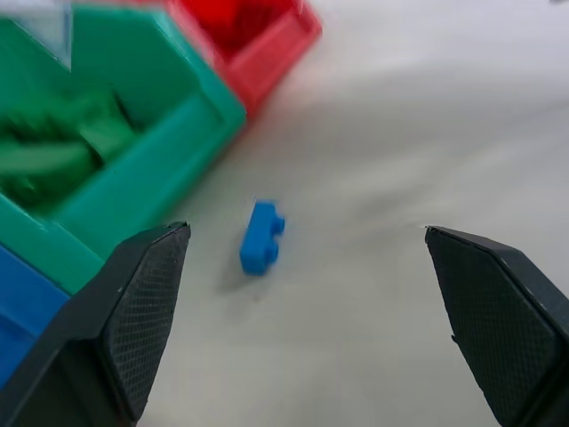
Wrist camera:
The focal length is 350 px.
what is distance of point x=55, y=255 to the camera
Answer: 12.6 cm.
Please tell me the depth of point x=284, y=41 as seen from the camera.
Answer: 25.3 cm.
What's nearer the camera in this picture, point x=92, y=183 or point x=461, y=332?
Answer: Point x=461, y=332.
